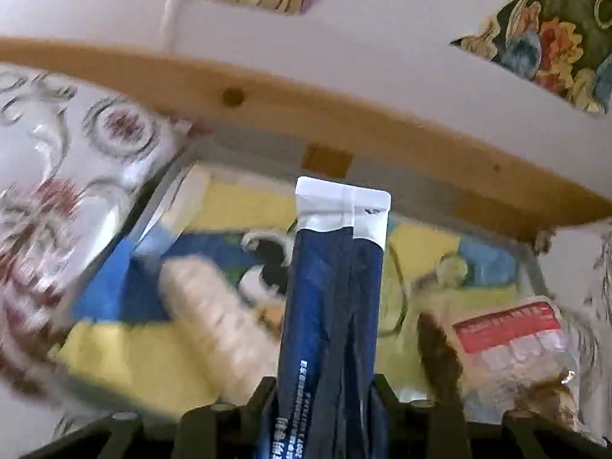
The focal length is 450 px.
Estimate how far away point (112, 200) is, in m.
0.290
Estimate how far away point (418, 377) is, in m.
0.322
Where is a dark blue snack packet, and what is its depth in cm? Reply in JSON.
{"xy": [320, 457], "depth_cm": 11.9}
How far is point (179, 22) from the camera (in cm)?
40.1
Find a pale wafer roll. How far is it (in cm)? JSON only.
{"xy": [236, 351], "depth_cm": 25.2}
